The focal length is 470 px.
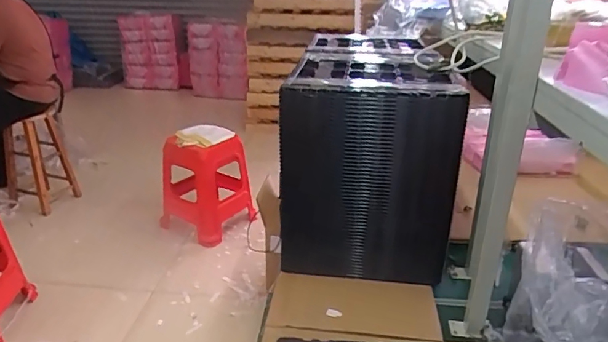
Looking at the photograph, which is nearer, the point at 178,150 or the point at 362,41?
the point at 362,41

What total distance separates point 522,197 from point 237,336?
113.2cm

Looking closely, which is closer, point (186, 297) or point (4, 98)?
point (186, 297)

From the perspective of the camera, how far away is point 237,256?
2.210 meters

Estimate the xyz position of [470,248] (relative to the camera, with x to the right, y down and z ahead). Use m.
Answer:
(0.368, 0.171, 1.042)

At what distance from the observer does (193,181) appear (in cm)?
238.4

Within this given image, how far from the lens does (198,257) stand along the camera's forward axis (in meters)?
2.269

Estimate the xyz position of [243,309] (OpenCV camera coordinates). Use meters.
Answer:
(-0.247, 0.566, 1.922)

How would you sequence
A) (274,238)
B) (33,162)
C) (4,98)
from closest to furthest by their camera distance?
(274,238) → (4,98) → (33,162)

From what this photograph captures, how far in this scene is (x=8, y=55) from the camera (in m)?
2.106

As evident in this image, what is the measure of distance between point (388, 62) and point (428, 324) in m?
0.566

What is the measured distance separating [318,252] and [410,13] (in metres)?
0.758

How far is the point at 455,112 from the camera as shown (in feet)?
2.734

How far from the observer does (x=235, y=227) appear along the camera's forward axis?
243.3 cm

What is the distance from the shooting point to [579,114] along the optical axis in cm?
55.5

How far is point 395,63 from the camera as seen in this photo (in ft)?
3.447

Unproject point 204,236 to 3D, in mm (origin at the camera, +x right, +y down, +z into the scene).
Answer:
(-499, 329, 2364)

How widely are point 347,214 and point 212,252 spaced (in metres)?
1.395

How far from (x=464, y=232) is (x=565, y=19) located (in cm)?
63.7

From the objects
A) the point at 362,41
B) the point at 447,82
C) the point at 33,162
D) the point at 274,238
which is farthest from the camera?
the point at 33,162

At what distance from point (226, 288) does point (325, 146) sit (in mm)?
1305

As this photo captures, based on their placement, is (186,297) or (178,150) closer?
(186,297)

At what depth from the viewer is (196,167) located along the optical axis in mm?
2334
